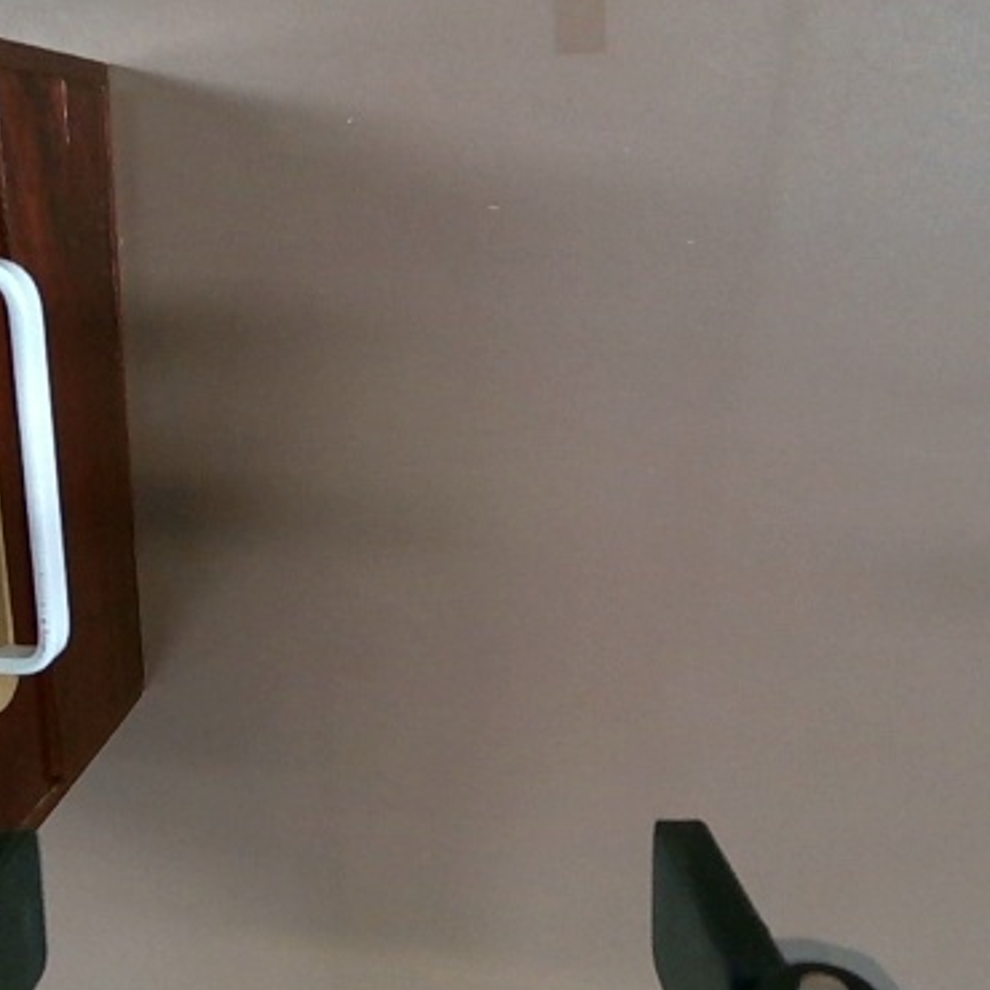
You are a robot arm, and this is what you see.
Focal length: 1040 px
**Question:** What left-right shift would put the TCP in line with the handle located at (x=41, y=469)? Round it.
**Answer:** Left: 14 cm.

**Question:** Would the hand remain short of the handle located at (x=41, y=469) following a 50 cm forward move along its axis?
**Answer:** Nope.

